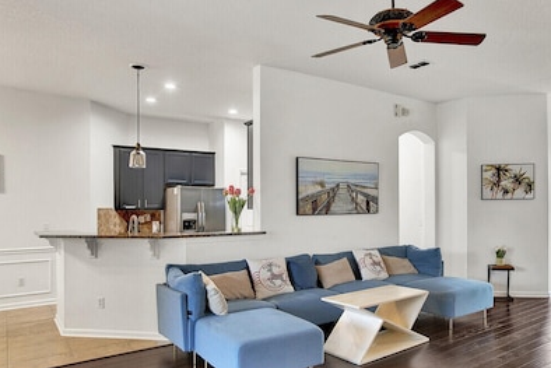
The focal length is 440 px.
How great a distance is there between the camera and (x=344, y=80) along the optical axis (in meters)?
5.77

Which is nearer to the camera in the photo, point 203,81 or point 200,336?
point 200,336

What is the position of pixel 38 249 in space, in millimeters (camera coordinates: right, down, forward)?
(-3314, 953, 6641)

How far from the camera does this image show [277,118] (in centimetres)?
532

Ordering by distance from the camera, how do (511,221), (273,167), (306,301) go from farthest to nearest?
(511,221), (273,167), (306,301)

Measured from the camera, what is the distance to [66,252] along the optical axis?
4910 mm

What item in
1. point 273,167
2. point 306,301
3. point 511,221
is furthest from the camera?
point 511,221

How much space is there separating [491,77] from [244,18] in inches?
135

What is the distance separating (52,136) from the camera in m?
6.82

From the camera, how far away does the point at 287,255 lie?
5.30 metres

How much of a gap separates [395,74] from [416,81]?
0.46 m

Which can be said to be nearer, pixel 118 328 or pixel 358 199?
pixel 118 328

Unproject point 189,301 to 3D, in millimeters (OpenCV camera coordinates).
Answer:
(-717, 1010, 3811)

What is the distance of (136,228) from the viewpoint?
5.06 metres

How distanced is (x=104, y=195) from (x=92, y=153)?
694 millimetres

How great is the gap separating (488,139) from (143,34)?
16.3 feet

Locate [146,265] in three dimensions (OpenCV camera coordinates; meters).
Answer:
(-1.33, 0.86, 4.77)

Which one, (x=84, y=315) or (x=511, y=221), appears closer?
(x=84, y=315)

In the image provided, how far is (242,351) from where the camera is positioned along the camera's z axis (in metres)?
3.03

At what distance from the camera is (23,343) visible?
4722 mm

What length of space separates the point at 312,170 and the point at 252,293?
1.82 meters

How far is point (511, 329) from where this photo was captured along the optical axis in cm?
453

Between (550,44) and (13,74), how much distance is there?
622cm
